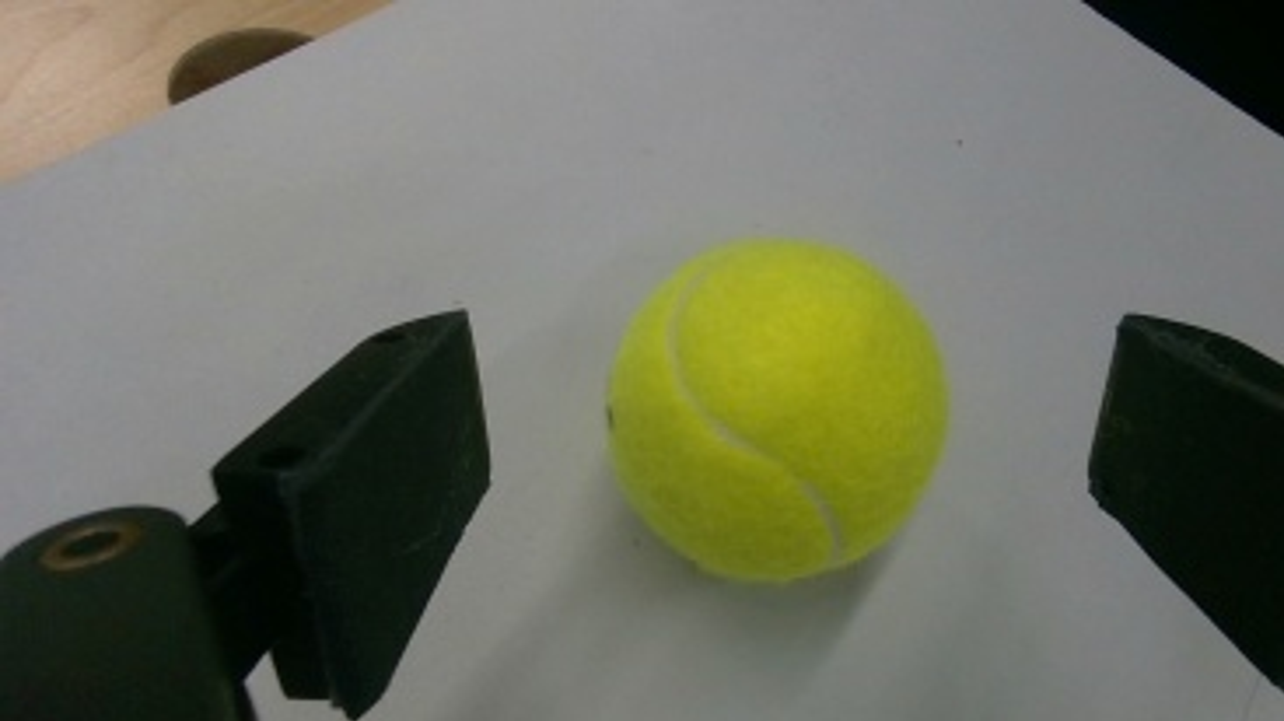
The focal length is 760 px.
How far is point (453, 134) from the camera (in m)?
0.208
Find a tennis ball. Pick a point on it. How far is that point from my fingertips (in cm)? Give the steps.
Where the fingertips would meet: at (774, 386), depth ≈ 10.8 cm
Tennis ball: at (781, 383), depth ≈ 12.3 cm
Ahead = object depth - fingertip depth = 12.3 - 10.8 = 1.5 cm
Right of the fingertips ≈ 0.2 cm
Down from the fingertips ≈ -0.1 cm
Total distance = √(ahead² + right² + down²) = √(1.5² + 0.2² + (-0.1)²) = 1.5 cm
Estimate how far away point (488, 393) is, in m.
0.176
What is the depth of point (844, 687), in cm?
16.3
